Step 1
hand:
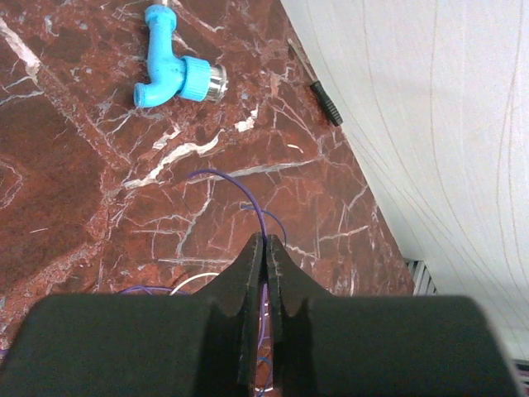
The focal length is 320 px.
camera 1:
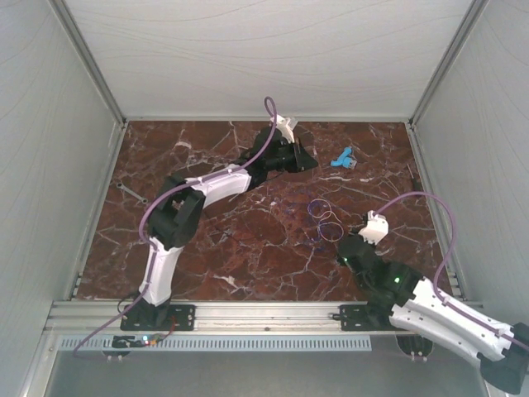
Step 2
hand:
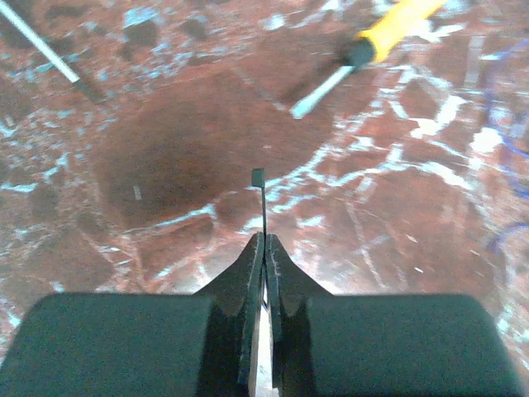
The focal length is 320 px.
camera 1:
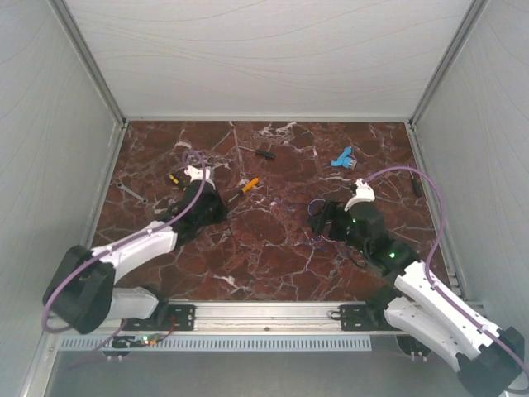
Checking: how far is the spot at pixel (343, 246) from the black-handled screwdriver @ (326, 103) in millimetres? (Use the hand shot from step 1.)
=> 212 mm
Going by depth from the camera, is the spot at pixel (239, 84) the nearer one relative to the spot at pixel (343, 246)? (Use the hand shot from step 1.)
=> Yes
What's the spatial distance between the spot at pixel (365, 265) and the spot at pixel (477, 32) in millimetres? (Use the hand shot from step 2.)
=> 172 mm
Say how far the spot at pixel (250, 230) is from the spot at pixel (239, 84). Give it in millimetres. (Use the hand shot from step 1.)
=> 169 mm
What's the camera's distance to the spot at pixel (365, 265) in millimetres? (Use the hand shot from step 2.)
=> 211 mm
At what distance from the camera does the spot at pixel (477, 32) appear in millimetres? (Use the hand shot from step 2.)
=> 214 mm
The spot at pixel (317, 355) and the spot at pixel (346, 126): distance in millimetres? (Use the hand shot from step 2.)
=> 181 mm
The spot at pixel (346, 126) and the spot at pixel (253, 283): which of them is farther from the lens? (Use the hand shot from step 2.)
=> The spot at pixel (346, 126)
